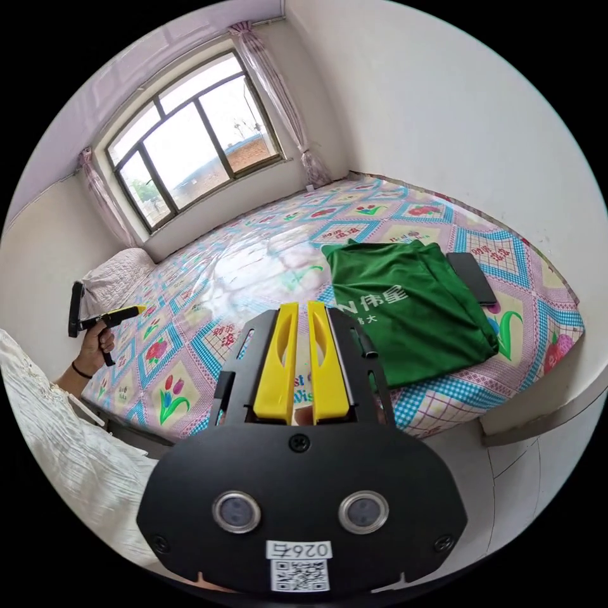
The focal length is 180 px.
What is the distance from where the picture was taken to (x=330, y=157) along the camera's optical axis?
1.29m

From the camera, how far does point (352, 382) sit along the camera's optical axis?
0.227 feet

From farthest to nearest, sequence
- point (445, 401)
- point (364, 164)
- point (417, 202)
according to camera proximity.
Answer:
1. point (364, 164)
2. point (417, 202)
3. point (445, 401)

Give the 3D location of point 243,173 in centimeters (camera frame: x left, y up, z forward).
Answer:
(67.9, 143.0, 152.0)

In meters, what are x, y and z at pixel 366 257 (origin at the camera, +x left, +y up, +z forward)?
(-0.146, 0.125, 0.416)

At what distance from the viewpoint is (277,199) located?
64.12 inches

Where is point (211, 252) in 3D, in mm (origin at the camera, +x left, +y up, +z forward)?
(633, 369, 1055)

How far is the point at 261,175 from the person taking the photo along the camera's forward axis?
4.664ft

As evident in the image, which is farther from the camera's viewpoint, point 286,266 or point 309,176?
point 309,176

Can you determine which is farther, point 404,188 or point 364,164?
point 364,164

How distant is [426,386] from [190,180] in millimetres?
2525

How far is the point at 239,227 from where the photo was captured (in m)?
1.28

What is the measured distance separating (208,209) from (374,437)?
7.074ft

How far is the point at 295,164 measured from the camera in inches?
54.22

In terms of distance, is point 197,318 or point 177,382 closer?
point 177,382

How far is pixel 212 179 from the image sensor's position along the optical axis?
1.53m

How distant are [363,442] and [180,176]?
2.56m

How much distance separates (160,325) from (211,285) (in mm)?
291

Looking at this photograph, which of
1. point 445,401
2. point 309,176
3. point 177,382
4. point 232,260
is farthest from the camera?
point 309,176

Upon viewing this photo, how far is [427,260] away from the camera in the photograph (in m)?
0.34

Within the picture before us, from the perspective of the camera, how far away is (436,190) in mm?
527

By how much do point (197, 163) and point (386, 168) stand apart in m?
1.93

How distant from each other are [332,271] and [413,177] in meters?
0.73
